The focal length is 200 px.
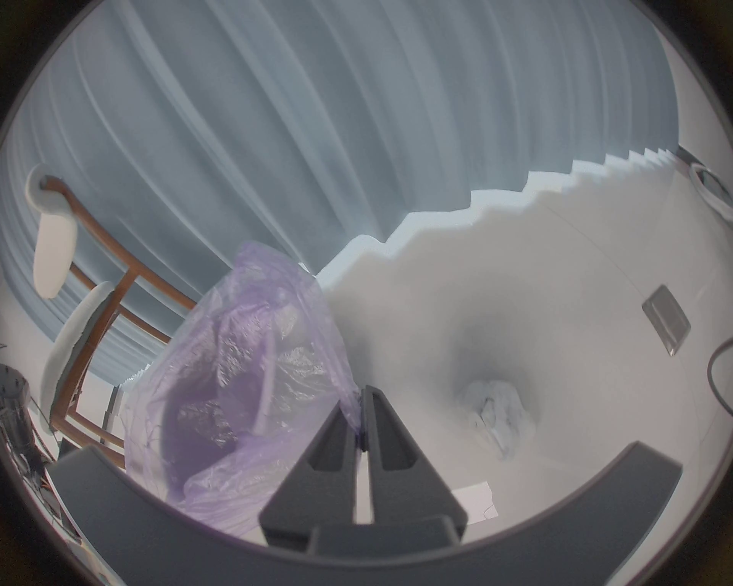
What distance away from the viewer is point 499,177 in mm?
395

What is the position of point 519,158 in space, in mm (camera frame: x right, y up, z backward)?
(364, 318, -331)

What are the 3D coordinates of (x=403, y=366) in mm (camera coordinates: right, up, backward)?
(66, -126, -324)

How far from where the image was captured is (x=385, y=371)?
1.094 ft

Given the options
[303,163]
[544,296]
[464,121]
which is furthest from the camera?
[303,163]

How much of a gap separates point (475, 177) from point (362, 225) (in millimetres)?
332

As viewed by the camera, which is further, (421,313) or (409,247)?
(409,247)

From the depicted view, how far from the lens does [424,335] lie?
341 mm

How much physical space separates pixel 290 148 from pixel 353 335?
444 mm

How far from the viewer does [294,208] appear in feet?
1.417

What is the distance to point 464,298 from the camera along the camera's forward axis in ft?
1.117

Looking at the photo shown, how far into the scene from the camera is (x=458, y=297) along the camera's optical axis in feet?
1.143

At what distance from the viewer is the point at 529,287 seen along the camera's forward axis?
286 mm

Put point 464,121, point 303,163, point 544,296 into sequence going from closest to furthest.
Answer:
point 544,296 → point 464,121 → point 303,163

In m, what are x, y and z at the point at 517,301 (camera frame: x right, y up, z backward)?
(0.261, -0.014, -0.285)

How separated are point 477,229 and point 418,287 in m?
0.210

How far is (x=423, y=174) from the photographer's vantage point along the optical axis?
42.9 centimetres

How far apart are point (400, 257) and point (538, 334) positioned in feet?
1.115

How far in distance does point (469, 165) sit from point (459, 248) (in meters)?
0.215

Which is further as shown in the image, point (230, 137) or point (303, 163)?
point (303, 163)

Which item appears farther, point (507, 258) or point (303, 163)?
point (303, 163)

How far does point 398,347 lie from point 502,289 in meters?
0.218

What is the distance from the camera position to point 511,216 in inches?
15.46
